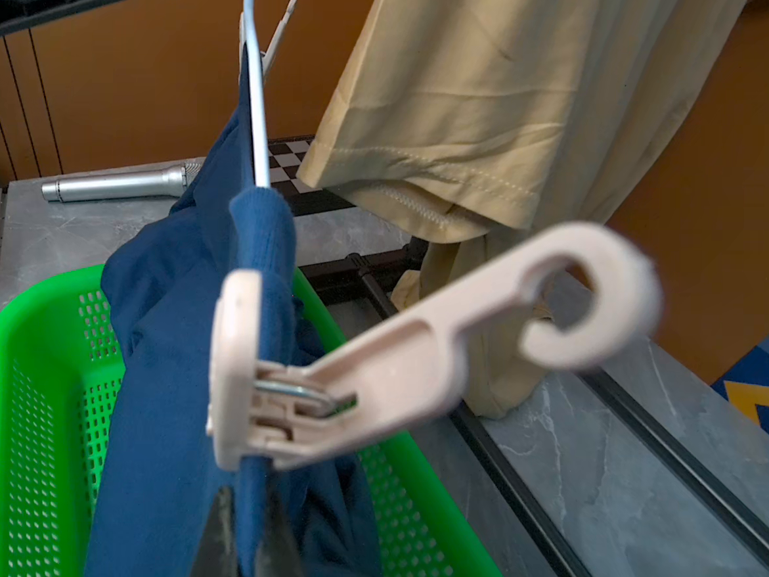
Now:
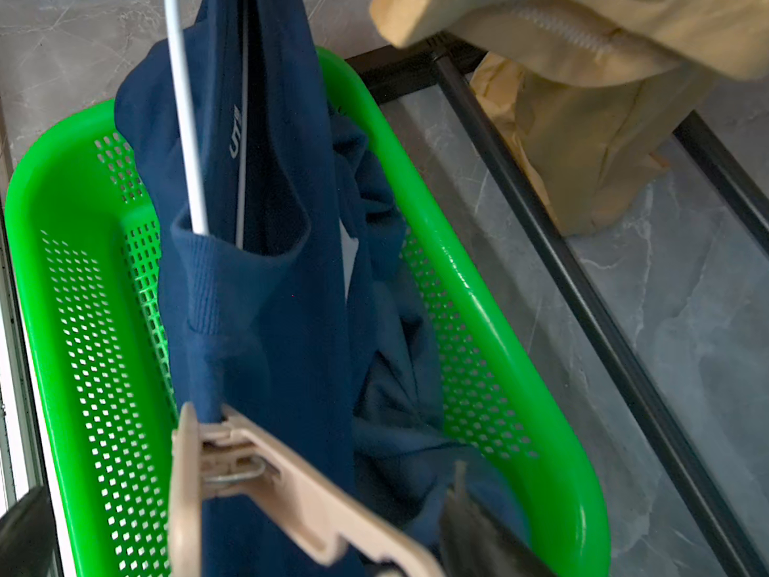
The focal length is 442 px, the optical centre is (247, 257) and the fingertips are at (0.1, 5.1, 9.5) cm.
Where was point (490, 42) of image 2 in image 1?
[369, 203]
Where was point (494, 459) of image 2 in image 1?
out of view
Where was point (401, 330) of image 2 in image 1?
[336, 475]
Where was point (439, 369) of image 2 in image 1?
[375, 525]
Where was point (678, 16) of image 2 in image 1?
[468, 192]
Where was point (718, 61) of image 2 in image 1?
[498, 217]
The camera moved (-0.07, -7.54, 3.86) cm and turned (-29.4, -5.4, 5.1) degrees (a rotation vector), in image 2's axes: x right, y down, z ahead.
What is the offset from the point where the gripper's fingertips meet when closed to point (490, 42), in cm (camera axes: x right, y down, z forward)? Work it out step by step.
Same point in image 1: (369, 203)
Lens distortion: small
Corrected for the turn = (369, 203) rotated by (29.4, 5.4, -5.1) degrees = (434, -94)
Disparity in y = -94 - 42 = -136 px
Pixels from centre = -94 - 257 = -351 px
Depth = (focal length * move down - pixels from centre * move ahead) / disparity = (442 * (-7.54) - (-351) * 3.86) / (-136) = (-3332.68 - (-1354.86)) / (-136) = -1977.82 / (-136) = 14.5 cm
Right of the camera ~ 8.0 cm
Down from the camera ~ -6.6 cm
From the fingertips = (right, down, depth) - fingertips = (8.0, -6.6, 14.5) - (0.1, 5.1, 9.5) = (7.9, -11.7, 5.0) cm
Between the fingers? no
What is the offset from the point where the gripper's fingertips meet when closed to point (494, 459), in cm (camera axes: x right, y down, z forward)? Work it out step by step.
Same point in image 1: out of view, so can't triangulate
Estimated depth ~ 27.5 cm
Right of the camera ~ 15.5 cm
Down from the camera ~ 11.7 cm
From the fingertips = (right, down, depth) - fingertips = (15.5, 11.7, 27.5) - (0.1, 5.1, 9.5) = (15.4, 6.6, 18.0) cm
Between the fingers? no
